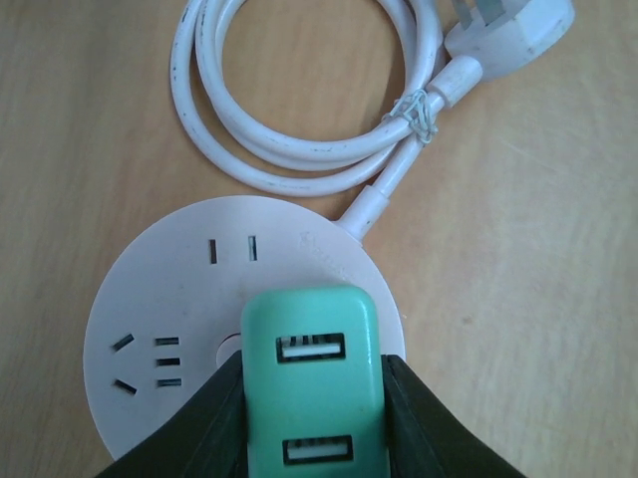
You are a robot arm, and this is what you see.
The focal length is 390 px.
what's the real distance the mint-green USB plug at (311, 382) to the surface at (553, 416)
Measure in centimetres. 11.9 cm
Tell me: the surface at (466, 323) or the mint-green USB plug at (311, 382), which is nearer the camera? the mint-green USB plug at (311, 382)
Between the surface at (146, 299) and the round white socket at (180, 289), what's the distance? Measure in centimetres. 1.1 cm
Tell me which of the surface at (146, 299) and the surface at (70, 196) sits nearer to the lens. the surface at (146, 299)
